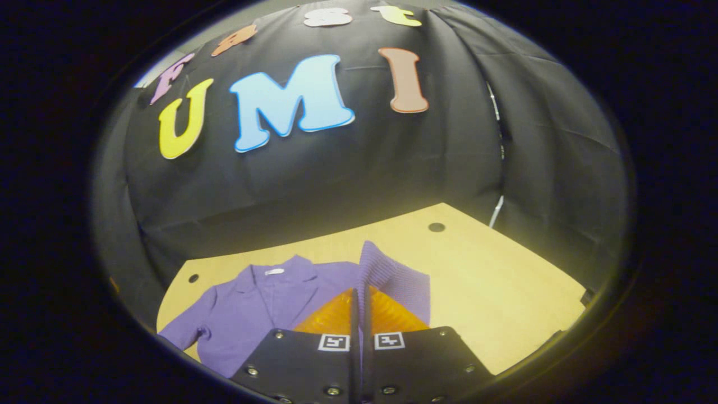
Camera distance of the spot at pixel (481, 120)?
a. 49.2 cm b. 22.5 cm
a. 49.2 cm
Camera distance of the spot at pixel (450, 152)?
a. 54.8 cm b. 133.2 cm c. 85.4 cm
a. 54.8 cm
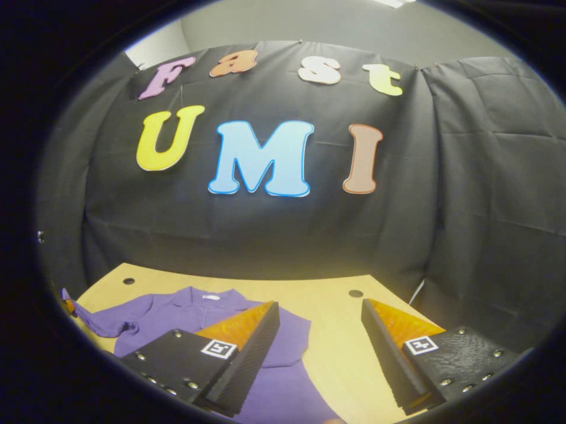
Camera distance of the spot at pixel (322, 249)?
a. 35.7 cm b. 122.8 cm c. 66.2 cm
c. 66.2 cm
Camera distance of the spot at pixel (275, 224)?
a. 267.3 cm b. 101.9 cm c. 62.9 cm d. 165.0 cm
c. 62.9 cm
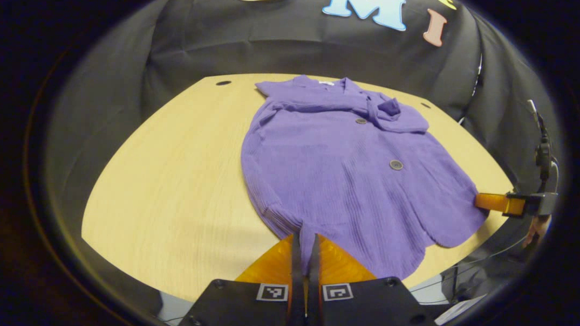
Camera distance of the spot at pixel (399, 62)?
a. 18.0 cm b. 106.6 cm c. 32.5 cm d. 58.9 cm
d. 58.9 cm
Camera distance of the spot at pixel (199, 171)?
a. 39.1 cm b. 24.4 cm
b. 24.4 cm
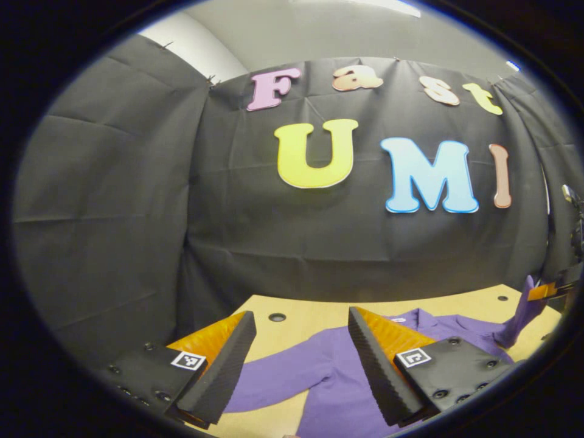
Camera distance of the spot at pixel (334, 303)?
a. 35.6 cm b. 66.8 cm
b. 66.8 cm
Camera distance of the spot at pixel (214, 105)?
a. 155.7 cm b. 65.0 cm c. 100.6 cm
c. 100.6 cm
